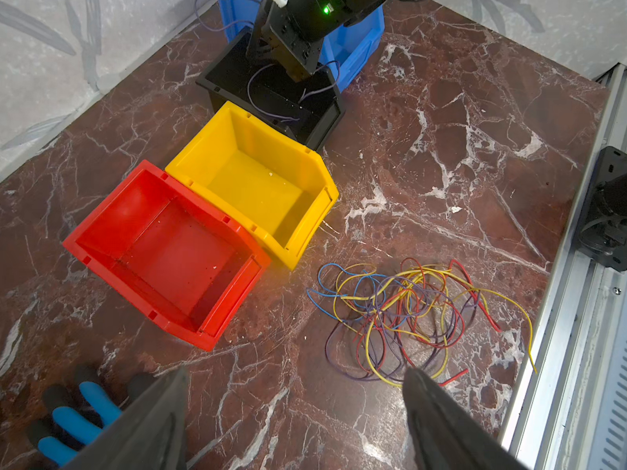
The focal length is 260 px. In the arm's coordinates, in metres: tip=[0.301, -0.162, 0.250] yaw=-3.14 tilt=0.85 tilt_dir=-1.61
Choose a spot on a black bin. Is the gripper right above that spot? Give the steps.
Black bin: at (228, 69)
Spot straight below the gripper: (284, 356)
Offset right in the picture ≈ -0.085 m
Offset up in the picture ≈ 0.362 m
Picture right, in the arm's axes = (cos(yaw), sin(yaw)) = (cos(-3.14), sin(-3.14)) = (-1.000, -0.002)
Picture up, in the arm's axes = (-sin(yaw), cos(yaw)) = (0.002, -1.000)
Move = offset right × picture right + offset up × picture up = -0.085 × (-1.000, -0.002) + 0.362 × (0.002, -1.000) = (0.086, -0.362) m
Goal = tip + move = (0.301, -0.162) + (0.086, -0.362) = (0.387, -0.524) m
Length of the move = √(0.086² + (-0.362)²) = 0.372 m
Lined up (within 0.02 m)? 0.372 ≥ 0.02, so no
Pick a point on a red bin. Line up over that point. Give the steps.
Red bin: at (171, 260)
Spot straight below the gripper: (284, 356)
Offset right in the picture ≈ -0.151 m
Offset up in the picture ≈ 0.109 m
Picture right, in the arm's axes = (cos(yaw), sin(yaw)) = (cos(-3.14), sin(-3.14)) = (-1.000, -0.002)
Picture up, in the arm's axes = (-sin(yaw), cos(yaw)) = (0.002, -1.000)
Move = offset right × picture right + offset up × picture up = -0.151 × (-1.000, -0.002) + 0.109 × (0.002, -1.000) = (0.151, -0.109) m
Goal = tip + move = (0.301, -0.162) + (0.151, -0.109) = (0.452, -0.271) m
Length of the move = √(0.151² + (-0.109)²) = 0.186 m
Lined up already (within 0.02 m)? 0.186 ≥ 0.02, so no
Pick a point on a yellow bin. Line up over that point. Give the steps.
Yellow bin: at (256, 187)
Spot straight below the gripper: (284, 356)
Offset right in the picture ≈ -0.044 m
Offset up in the picture ≈ 0.214 m
Picture right, in the arm's axes = (cos(yaw), sin(yaw)) = (cos(-3.14), sin(-3.14)) = (-1.000, -0.002)
Picture up, in the arm's axes = (-sin(yaw), cos(yaw)) = (0.002, -1.000)
Move = offset right × picture right + offset up × picture up = -0.044 × (-1.000, -0.002) + 0.214 × (0.002, -1.000) = (0.044, -0.214) m
Goal = tip + move = (0.301, -0.162) + (0.044, -0.214) = (0.345, -0.376) m
Length of the move = √(0.044² + (-0.214)²) = 0.218 m
Lined up already (within 0.02 m)? 0.218 ≥ 0.02, so no
